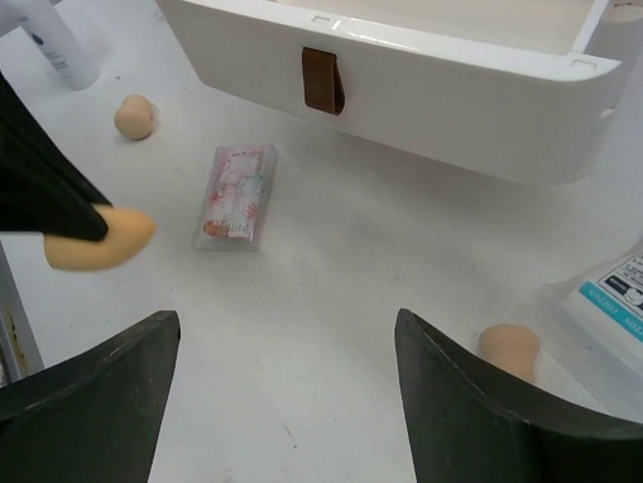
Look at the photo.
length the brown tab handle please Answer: 3 cm.
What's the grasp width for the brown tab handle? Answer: 2 cm.
